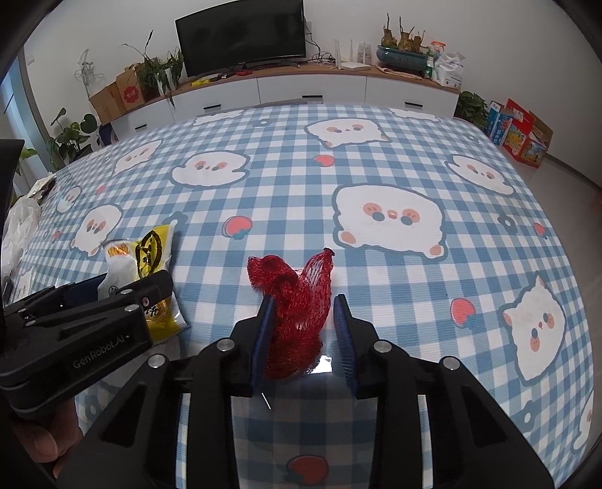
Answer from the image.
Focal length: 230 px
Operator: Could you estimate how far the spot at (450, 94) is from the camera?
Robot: 0.932 m
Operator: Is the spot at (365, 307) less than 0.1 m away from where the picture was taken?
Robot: no
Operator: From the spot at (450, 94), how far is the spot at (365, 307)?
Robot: 1.434 m
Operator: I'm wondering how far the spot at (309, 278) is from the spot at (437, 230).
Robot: 0.125 m
